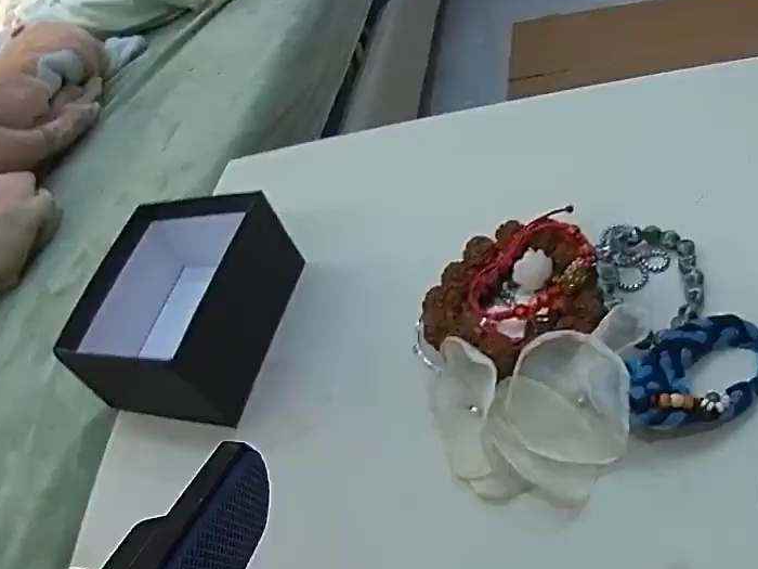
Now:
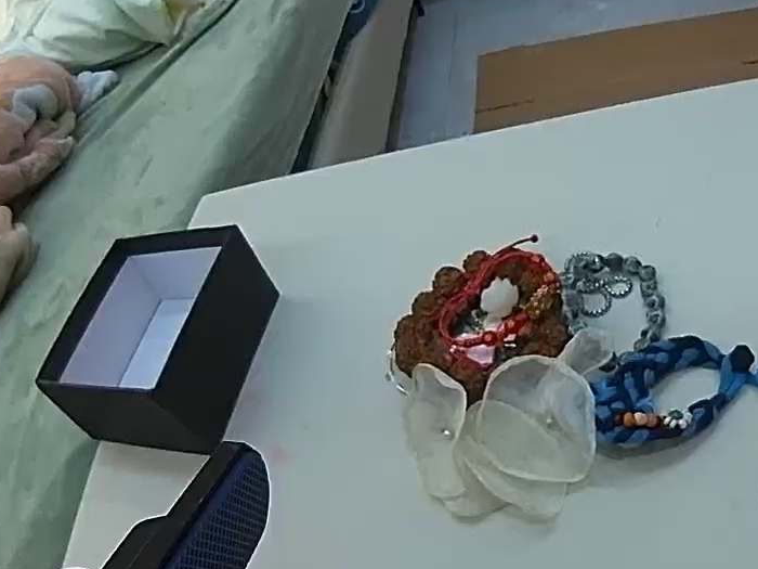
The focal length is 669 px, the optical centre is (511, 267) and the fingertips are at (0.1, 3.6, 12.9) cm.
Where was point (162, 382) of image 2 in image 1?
[182, 351]
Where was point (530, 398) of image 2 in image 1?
[562, 375]
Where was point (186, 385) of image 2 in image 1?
[206, 355]
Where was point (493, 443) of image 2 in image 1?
[522, 422]
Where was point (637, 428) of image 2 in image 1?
[673, 410]
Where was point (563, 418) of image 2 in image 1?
[596, 398]
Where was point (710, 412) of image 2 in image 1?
[749, 395]
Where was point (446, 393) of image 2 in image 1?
[475, 369]
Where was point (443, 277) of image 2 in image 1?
[474, 248]
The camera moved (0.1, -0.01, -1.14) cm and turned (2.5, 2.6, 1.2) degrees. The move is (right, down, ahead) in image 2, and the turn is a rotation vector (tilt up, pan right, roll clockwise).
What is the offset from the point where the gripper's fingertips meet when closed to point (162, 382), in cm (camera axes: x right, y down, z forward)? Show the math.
In image 1: (182, 351)
Lens distortion: too large to triangulate
Depth ≈ 27.8 cm
Right of the camera ≈ -16.3 cm
Down from the camera ≈ 5.3 cm
From the fingertips = (right, down, depth) - fingertips = (-16.3, 5.3, 27.8) - (0.1, 3.6, 12.9) = (-16.4, 1.7, 14.9) cm
Would closing now pinch that exact spot? no
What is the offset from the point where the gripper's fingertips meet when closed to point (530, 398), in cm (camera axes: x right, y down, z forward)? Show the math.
In image 1: (562, 375)
Lens distortion: small
With the camera's turn undone = (562, 375) rotated by (-2.5, -2.6, -1.2) degrees = (534, 404)
Disparity in y = 404 - 398 = 6 px, too small to triangulate
Depth ≈ 27.7 cm
Right of the camera = (x - centre x) * depth / focal length = (530 - 511) * 27.7 / 669 = 0.8 cm
Down from the camera = (y - centre y) * depth / focal length = (398 - 267) * 27.7 / 669 = 5.4 cm
From the fingertips = (right, down, depth) - fingertips = (0.8, 5.4, 27.7) - (0.1, 3.6, 12.9) = (0.7, 1.8, 14.8) cm
Would closing now pinch that exact spot? no
